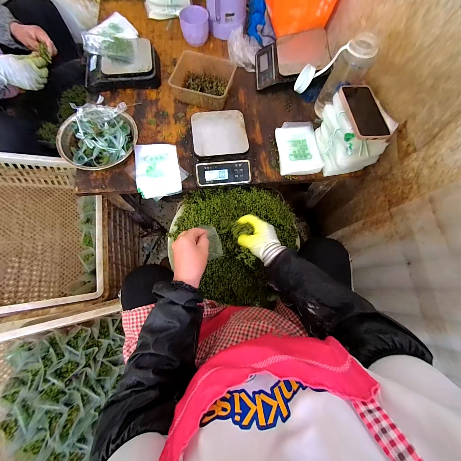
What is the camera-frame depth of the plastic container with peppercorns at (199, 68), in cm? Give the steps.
Edges: (172, 72), (230, 88)
Real span across the view ~ 18.1 cm
Span in the image = sqrt((230 - 172)**2 + (88 - 72)**2) = 60 px
Focal length ~ 210 px
Depth = focal length * real span / span in the image = 210 * 18.1 / 60 = 63.4 cm
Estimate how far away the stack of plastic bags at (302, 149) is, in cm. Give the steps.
Edges: (299, 122), (299, 175)
Real span across the view ~ 15.2 cm
Span in the image = 175 - 122 = 53 px
Depth = focal length * real span / span in the image = 210 * 15.2 / 53 = 60.2 cm
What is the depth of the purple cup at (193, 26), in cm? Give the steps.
Edges: (193, 5), (193, 46)
Real span across the view ~ 14.0 cm
Span in the image = 46 - 5 = 41 px
Depth = focal length * real span / span in the image = 210 * 14.0 / 41 = 71.7 cm
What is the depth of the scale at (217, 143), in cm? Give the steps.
Edges: (221, 111), (221, 185)
Real span across the view ~ 20.6 cm
Span in the image = 185 - 111 = 74 px
Depth = focal length * real span / span in the image = 210 * 20.6 / 74 = 58.5 cm
